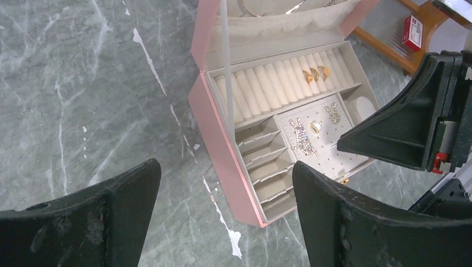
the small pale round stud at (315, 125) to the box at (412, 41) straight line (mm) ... 385
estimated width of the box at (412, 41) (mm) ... 39
